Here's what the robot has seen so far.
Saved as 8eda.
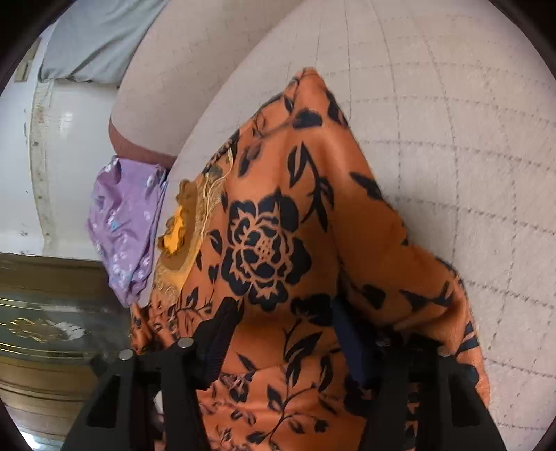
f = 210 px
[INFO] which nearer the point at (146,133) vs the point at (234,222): the point at (234,222)
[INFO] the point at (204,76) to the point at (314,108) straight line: 328 mm
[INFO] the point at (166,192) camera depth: 403 mm
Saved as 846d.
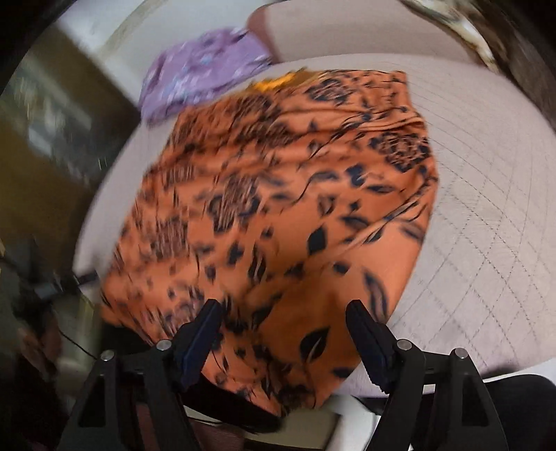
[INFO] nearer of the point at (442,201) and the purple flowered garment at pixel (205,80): the point at (442,201)
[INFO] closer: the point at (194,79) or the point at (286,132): the point at (286,132)
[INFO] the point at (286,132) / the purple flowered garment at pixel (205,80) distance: 422 mm
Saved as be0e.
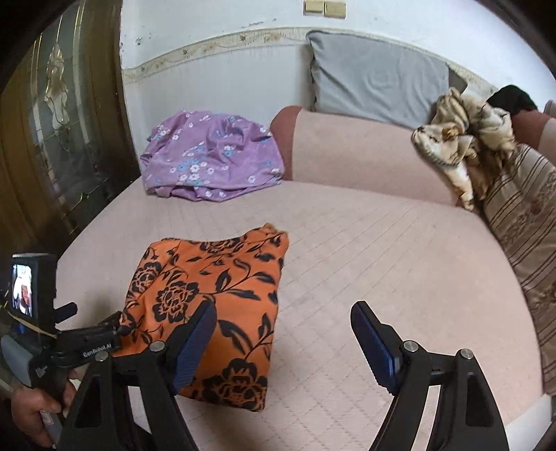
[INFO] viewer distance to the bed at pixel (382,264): 402 mm
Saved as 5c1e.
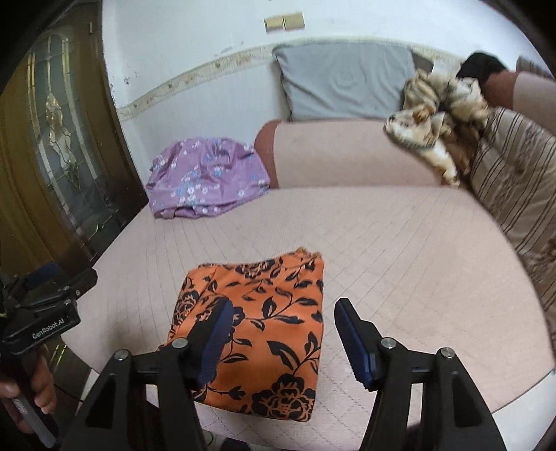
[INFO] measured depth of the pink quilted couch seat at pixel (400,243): 441 mm
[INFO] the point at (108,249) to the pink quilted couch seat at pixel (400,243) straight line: 970 mm
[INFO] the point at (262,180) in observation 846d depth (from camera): 243 mm
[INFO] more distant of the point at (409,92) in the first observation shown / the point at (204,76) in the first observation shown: the point at (204,76) in the first observation shown
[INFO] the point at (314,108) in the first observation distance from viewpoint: 100 mm
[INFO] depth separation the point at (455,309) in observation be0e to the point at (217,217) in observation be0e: 211 mm
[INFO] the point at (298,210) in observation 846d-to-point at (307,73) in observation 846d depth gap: 121 mm
